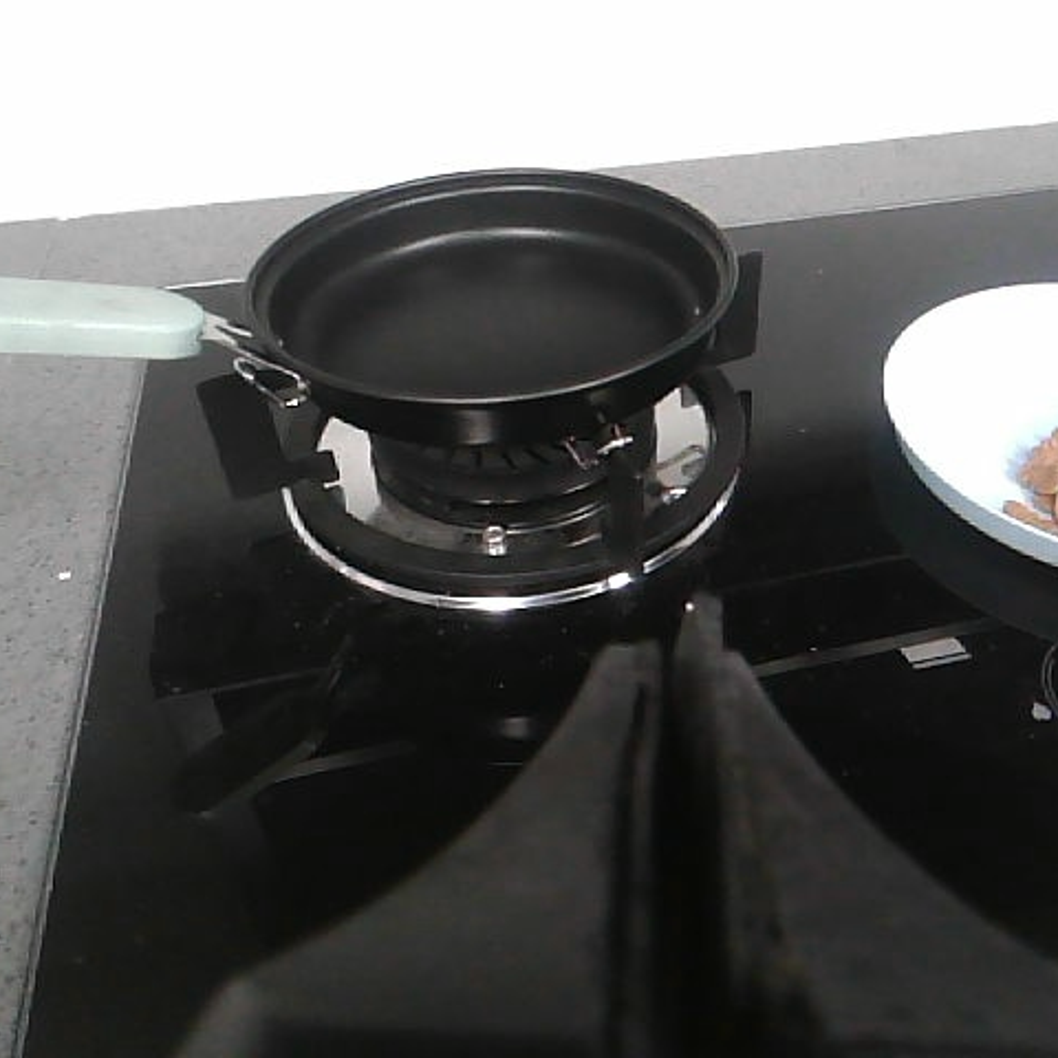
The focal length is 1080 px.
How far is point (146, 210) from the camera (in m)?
0.598
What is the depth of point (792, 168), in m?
0.657
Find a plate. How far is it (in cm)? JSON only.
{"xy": [1001, 364], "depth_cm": 46.7}
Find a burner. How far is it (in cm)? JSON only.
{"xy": [457, 541], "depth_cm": 37.3}
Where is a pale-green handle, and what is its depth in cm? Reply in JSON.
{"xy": [47, 318], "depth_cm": 28.9}
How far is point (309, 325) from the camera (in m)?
0.377
